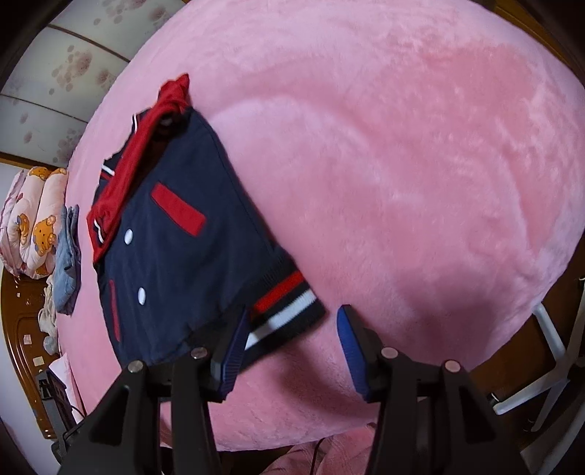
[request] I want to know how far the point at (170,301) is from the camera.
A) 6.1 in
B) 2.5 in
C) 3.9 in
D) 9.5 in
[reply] A) 6.1 in
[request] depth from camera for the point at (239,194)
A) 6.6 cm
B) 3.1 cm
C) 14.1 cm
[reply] C) 14.1 cm
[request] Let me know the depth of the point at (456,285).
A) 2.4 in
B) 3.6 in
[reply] B) 3.6 in
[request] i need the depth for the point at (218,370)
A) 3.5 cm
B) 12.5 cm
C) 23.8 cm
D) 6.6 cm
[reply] D) 6.6 cm
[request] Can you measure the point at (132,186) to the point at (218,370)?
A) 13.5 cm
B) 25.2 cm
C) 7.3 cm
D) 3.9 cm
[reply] B) 25.2 cm
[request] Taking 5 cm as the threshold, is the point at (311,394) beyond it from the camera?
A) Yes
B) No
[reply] A) Yes
